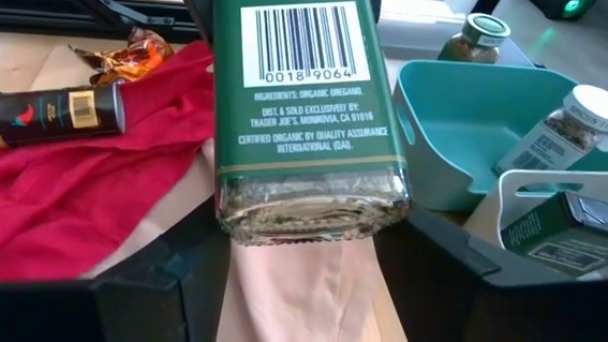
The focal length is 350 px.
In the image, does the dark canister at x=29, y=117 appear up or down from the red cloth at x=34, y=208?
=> Up
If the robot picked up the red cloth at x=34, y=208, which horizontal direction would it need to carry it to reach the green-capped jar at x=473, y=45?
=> Right
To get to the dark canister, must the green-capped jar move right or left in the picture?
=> Left
